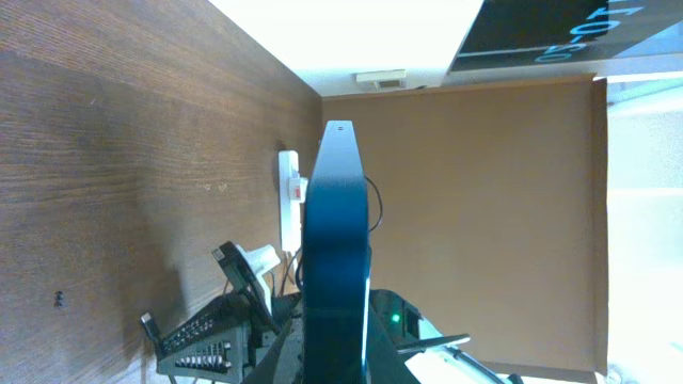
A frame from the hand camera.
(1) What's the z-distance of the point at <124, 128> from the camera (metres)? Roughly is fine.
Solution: About 0.32 metres
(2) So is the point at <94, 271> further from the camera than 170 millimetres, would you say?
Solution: Yes
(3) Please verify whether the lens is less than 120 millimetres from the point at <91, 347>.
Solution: No
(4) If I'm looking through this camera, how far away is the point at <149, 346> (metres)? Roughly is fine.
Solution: About 0.34 metres
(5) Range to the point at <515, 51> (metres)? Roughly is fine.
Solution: About 0.90 metres
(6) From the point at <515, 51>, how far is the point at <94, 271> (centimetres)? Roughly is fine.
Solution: About 101 centimetres
